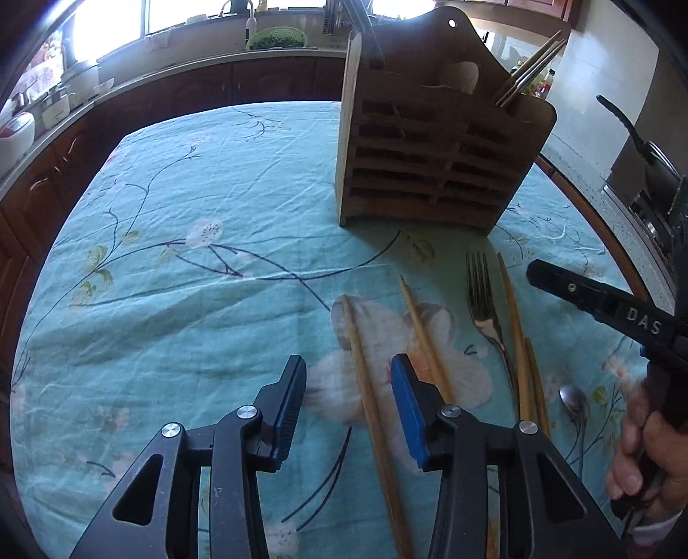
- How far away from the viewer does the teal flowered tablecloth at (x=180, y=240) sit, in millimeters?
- 172 mm.
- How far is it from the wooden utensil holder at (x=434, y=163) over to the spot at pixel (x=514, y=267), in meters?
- 0.120 m.
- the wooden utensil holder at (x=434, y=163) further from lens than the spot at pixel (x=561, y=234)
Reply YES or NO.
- NO.
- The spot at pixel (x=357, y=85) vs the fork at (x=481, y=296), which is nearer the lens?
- The spot at pixel (x=357, y=85).
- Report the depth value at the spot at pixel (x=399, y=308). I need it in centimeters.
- 16.5 cm.
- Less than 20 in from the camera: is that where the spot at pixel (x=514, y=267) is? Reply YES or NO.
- YES.
